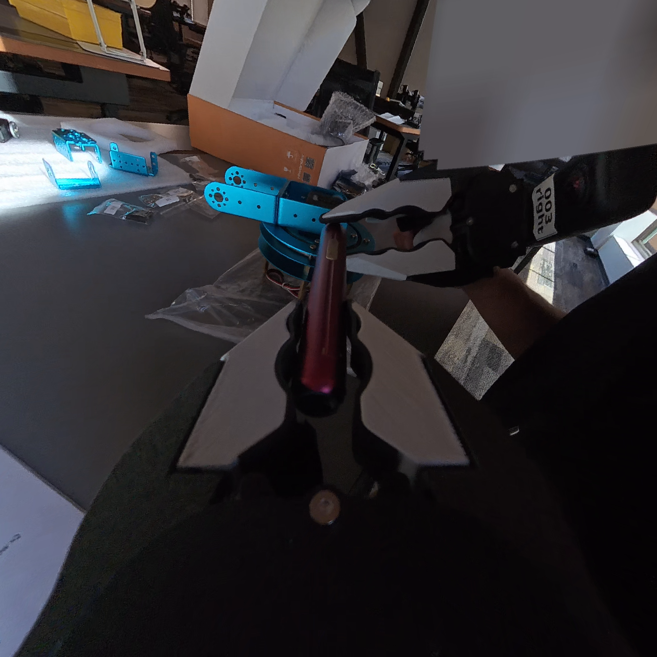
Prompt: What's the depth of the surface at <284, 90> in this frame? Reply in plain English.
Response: 72.7 cm.

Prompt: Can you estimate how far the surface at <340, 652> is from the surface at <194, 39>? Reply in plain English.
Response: roughly 739.9 cm

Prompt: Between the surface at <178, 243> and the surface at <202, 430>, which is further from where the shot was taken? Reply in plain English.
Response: The surface at <178, 243> is further.

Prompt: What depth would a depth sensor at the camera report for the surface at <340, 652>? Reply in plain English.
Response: Maybe 3.7 cm.

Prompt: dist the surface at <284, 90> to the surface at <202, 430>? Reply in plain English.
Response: approx 93.2 cm

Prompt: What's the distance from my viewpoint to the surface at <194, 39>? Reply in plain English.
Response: Somewhere near 483.9 cm.

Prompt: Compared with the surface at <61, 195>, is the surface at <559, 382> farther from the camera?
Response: nope

